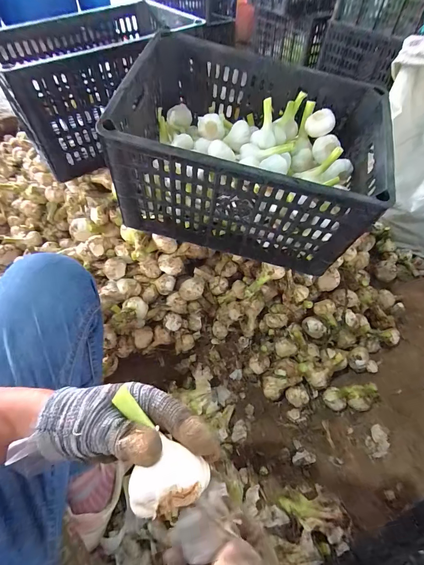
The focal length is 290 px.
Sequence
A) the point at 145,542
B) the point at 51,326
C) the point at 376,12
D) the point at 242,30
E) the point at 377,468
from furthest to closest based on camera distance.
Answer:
the point at 242,30
the point at 376,12
the point at 377,468
the point at 145,542
the point at 51,326

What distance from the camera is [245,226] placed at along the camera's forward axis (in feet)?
1.73

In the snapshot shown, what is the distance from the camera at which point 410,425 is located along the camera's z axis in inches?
25.66

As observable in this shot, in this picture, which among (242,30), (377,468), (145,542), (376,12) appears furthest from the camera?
(242,30)

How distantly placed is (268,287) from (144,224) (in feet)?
1.05

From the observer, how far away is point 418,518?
1.691ft

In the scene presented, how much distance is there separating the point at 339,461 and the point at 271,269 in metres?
0.43

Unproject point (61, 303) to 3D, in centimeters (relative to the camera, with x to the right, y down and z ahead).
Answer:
(-21.0, 3.0, 40.1)

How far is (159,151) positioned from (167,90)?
0.899ft

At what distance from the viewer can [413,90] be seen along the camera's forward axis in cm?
72.4

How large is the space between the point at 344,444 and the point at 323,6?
1395 mm

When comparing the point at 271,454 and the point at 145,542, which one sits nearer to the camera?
the point at 145,542

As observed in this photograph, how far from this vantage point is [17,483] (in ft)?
0.98

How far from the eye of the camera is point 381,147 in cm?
45.1

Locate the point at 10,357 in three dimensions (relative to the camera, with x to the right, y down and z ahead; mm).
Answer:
(-250, 93, 356)

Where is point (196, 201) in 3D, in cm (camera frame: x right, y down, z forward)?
(-2.8, -14.6, 51.5)

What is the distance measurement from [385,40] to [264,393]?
1114 millimetres

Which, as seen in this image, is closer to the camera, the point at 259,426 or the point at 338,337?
the point at 259,426

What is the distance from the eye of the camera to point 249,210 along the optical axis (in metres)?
0.49

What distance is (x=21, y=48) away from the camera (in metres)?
0.67

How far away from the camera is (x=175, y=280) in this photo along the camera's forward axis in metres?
0.70

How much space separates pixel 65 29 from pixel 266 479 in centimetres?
106.7

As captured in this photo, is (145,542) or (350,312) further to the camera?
(350,312)
